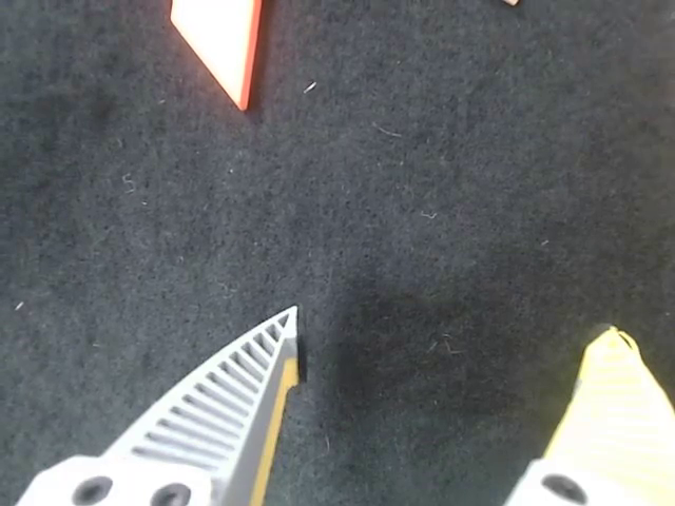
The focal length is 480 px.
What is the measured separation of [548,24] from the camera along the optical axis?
142 mm

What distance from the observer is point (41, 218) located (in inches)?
6.10

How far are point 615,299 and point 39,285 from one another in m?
0.17

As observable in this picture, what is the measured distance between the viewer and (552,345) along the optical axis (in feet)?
0.45

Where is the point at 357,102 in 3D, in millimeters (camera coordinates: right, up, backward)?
(9, 44, -147)

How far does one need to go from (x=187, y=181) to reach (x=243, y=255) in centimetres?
3.0

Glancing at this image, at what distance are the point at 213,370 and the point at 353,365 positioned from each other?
0.05m

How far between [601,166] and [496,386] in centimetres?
7.0

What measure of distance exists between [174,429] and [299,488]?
65 mm

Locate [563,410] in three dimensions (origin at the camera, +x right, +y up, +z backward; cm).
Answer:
(6.6, -4.5, -13.3)

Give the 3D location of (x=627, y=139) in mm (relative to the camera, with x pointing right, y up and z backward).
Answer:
(86, 31, -137)

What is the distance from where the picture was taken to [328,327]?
14.3cm

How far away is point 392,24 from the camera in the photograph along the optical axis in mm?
147

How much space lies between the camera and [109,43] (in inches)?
6.18

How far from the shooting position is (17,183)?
0.16m

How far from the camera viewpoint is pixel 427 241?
0.464 ft

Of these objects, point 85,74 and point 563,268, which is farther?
point 85,74

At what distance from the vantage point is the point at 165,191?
0.15m

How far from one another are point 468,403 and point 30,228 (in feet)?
0.48
